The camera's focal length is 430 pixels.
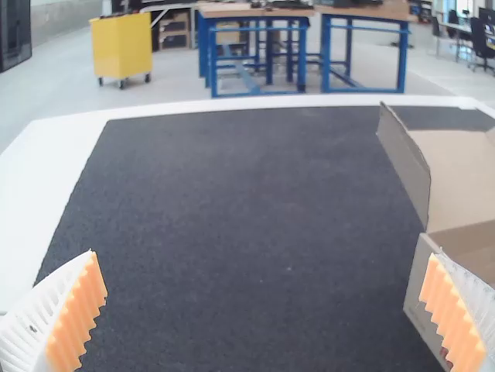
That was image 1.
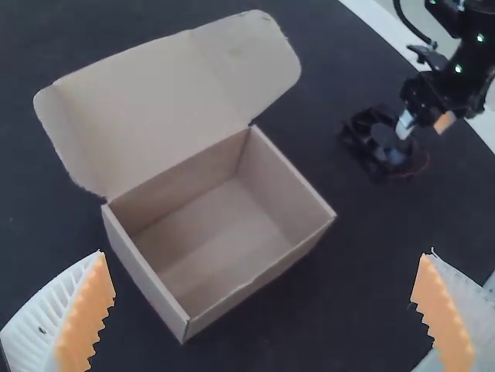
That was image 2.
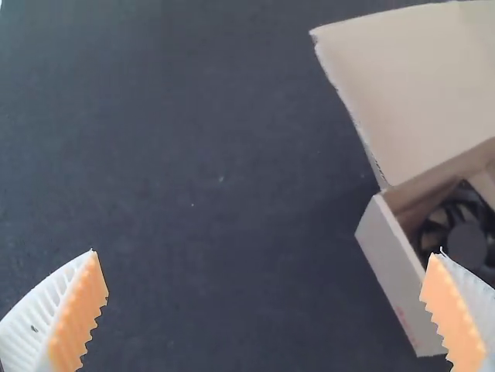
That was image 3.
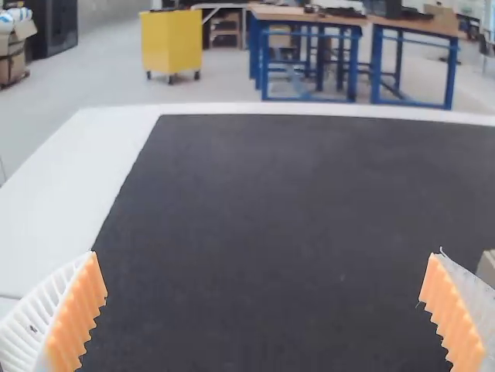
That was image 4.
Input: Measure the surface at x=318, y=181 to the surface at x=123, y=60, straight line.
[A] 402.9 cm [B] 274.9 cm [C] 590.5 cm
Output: [C] 590.5 cm
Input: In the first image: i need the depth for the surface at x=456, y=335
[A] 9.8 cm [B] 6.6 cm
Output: [A] 9.8 cm
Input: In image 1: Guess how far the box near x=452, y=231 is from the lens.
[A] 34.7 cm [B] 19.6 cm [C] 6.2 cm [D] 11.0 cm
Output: [A] 34.7 cm
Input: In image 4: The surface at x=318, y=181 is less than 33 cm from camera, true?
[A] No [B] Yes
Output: [A] No
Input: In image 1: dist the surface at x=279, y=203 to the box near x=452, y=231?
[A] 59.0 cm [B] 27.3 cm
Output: [B] 27.3 cm
